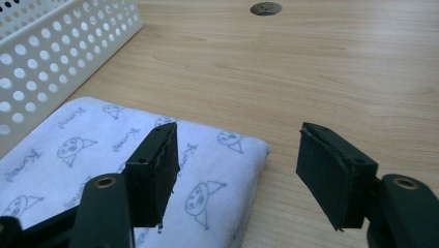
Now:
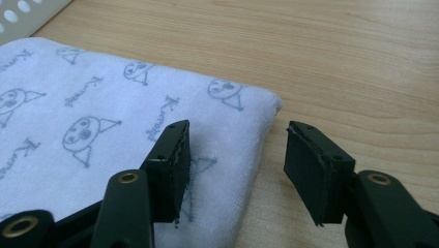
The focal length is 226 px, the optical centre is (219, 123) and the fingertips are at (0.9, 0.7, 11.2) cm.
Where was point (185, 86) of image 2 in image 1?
[201, 136]
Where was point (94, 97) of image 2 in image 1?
[134, 144]
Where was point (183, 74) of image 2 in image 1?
[199, 128]
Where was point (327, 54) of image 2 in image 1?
[306, 108]
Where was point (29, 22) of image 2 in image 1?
[75, 81]
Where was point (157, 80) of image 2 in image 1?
[180, 131]
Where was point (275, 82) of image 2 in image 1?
[267, 130]
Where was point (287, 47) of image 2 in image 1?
[275, 102]
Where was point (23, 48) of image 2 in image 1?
[78, 106]
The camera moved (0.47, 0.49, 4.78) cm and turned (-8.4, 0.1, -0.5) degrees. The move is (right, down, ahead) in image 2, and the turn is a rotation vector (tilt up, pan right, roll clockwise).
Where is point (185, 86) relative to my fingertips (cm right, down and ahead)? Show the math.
Same point in image 1: (201, 136)
Lens distortion: small
With the camera's turn undone = (201, 136) rotated by (8.4, -0.1, 0.5) degrees = (201, 103)
Disparity in y = 103 - 86 = 17 px
Pixels from centre = 103 - 123 = -20 px
Depth = (focal length · move down - pixels from centre · move ahead) / disparity = (226 · 0.49 - (-20) · 4.78) / 17 = (110.74 - (-95.6)) / 17 = 206.34 / 17 = 12.1 cm
Right of the camera = (x - centre x) · depth / focal length = (185 - 219) · 12.1 / 226 = -1.8 cm
Down from the camera = (y - centre y) · depth / focal length = (86 - 123) · 12.1 / 226 = -2.0 cm
Offset = (right, down, depth) - fingertips = (-1.8, -2.0, 12.1) - (0.9, 0.7, 11.2) = (-2.7, -2.7, 0.9) cm
Would the fingertips close on that exact spot? no
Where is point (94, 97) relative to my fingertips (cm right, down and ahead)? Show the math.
Same point in image 1: (134, 144)
Lens distortion: small
With the camera's turn undone = (134, 144) rotated by (8.4, -0.1, 0.5) degrees = (134, 110)
Disparity in x = 134 - 94 = 40 px
Pixels from centre = 134 - 219 = -85 px
Depth = (focal length · move right - pixels from centre · move ahead) / disparity = (226 · 0.47 - (-85) · 4.78) / 40 = (106.22 - (-406.3)) / 40 = 512.52 / 40 = 12.8 cm
Right of the camera = (x - centre x) · depth / focal length = (94 - 219) · 12.8 / 226 = -7.1 cm
Down from the camera = (y - centre y) · depth / focal length = (97 - 123) · 12.8 / 226 = -1.5 cm
Offset = (right, down, depth) - fingertips = (-7.1, -1.5, 12.8) - (0.9, 0.7, 11.2) = (-8.0, -2.2, 1.6) cm
Would the fingertips close on that exact spot? no
